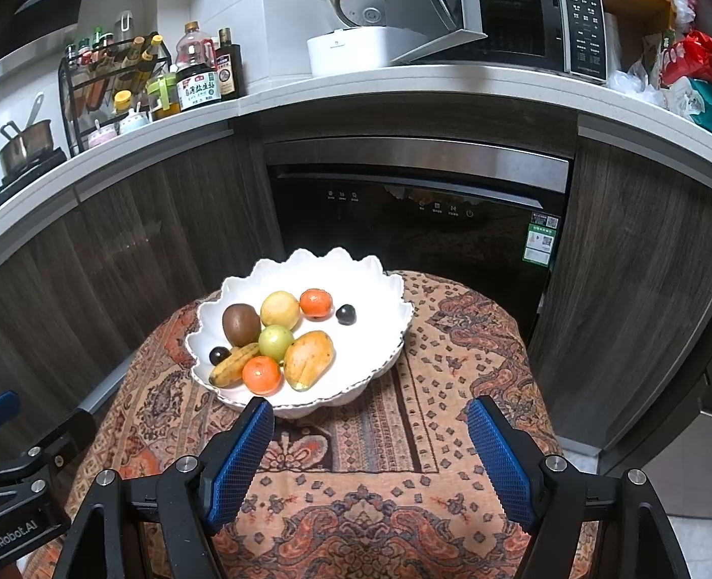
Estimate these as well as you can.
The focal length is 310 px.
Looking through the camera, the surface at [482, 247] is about 19 in away.
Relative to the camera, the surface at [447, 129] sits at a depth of 16 in.
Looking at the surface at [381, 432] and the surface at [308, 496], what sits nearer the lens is the surface at [308, 496].
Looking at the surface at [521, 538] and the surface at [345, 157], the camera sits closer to the surface at [521, 538].
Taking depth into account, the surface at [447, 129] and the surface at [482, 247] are 8 in apart.
